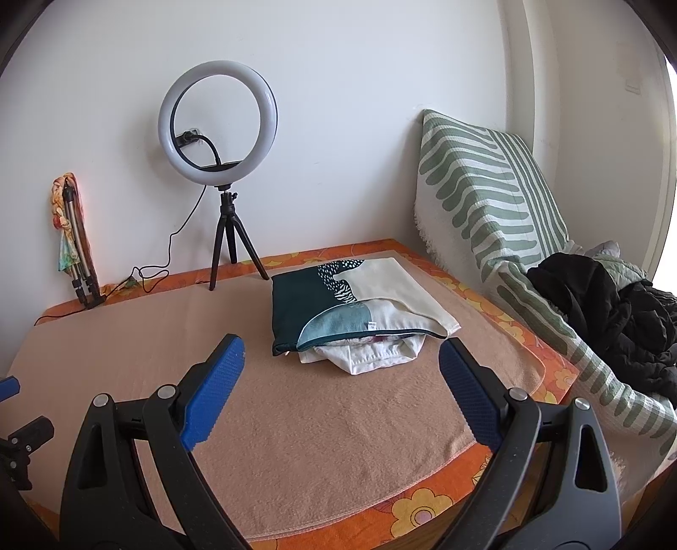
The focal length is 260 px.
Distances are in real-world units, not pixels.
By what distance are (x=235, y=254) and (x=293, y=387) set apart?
0.402 m

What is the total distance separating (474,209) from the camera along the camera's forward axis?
0.583m

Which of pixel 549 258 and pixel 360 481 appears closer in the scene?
pixel 360 481

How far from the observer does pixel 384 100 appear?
1.984 feet

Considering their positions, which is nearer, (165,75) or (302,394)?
(302,394)

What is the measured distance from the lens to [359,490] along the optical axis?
190 millimetres

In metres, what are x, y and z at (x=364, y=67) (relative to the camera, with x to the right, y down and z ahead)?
(0.065, -0.524, 0.539)

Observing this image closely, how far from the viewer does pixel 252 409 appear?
27.7cm

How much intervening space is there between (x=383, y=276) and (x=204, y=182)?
15.67 inches

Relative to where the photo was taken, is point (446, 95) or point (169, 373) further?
point (446, 95)

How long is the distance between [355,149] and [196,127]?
404 mm

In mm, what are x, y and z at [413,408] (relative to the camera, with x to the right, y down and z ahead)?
(93, 177, 284)

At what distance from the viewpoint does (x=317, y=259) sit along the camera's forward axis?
668mm

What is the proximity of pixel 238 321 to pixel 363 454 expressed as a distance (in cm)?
30.6

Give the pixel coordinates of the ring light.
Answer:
(218, 123)

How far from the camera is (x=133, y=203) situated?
0.465 m

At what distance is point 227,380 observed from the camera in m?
0.092

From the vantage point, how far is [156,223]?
514 mm
